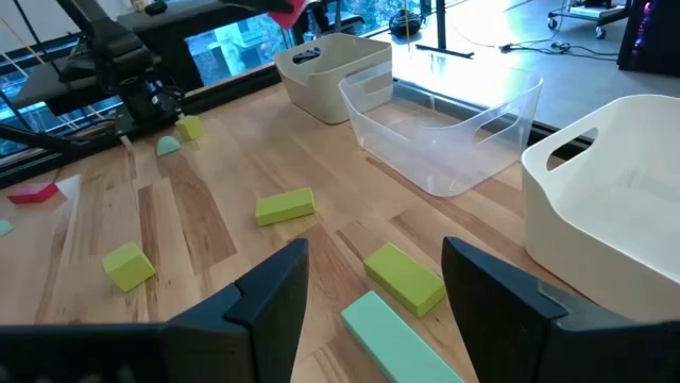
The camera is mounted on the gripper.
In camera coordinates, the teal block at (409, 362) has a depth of 0.21 meters.
